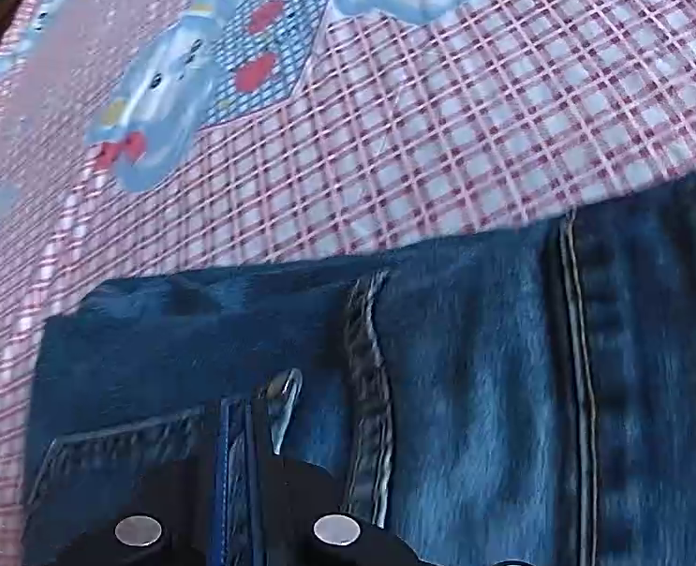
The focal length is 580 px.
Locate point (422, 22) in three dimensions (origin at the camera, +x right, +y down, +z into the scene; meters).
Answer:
(0.037, -0.113, 0.237)

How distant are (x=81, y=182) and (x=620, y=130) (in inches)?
12.37

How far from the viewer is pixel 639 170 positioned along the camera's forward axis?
0.164 m

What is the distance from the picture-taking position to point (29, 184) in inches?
15.58

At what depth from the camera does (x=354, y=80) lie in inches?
9.67

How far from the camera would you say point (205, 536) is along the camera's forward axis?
0.259 feet

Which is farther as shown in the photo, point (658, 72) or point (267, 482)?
point (658, 72)

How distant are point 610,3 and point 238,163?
0.181 meters

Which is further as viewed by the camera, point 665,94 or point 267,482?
point 665,94

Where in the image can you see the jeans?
(563, 381)

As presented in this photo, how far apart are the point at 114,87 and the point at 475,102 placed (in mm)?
281

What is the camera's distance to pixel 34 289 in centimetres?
32.5

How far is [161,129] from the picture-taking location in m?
0.315

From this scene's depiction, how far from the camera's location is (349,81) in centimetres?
24.7

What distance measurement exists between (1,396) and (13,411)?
0.88 inches

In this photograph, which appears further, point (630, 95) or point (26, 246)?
point (26, 246)

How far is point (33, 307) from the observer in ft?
1.035

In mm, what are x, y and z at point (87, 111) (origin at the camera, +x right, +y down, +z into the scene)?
(-190, -129, 387)
